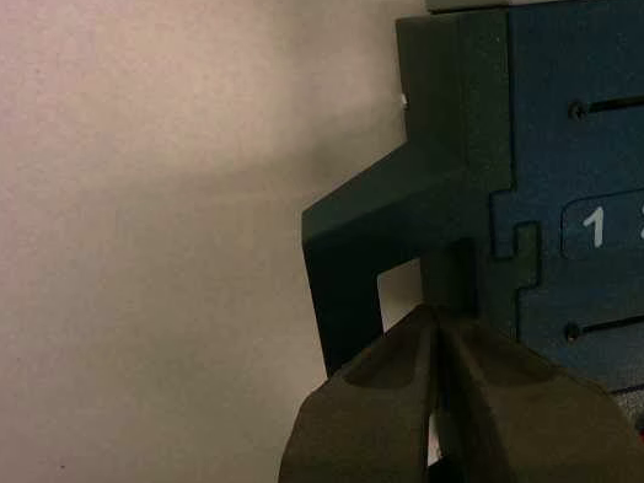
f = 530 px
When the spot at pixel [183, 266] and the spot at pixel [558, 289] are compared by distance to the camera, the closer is the spot at pixel [558, 289].
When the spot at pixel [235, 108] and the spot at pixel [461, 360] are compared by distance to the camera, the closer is the spot at pixel [461, 360].
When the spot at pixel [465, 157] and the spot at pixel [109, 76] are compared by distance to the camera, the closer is the spot at pixel [465, 157].
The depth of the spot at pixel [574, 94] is 4.2 inches.
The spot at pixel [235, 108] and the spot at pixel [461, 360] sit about 5.0 inches from each other.
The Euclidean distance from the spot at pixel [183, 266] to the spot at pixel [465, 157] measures 5.2 inches.
